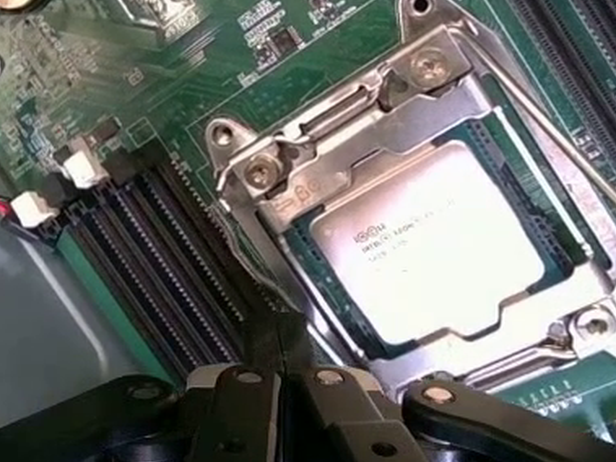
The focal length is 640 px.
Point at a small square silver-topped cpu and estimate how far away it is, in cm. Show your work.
Pixel: (426, 246)
Edge pixels: (382, 176), (480, 330)
Size in pixels = sqrt((480 - 382)**2 + (330 - 176)**2) = 183 px
Real size ~ 4.4 cm
Distance = focal length * real size / size in pixels = 640 * 4.4 / 183 = 15.4 cm
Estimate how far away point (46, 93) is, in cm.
17.6
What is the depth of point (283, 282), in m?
0.167
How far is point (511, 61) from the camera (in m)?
0.139
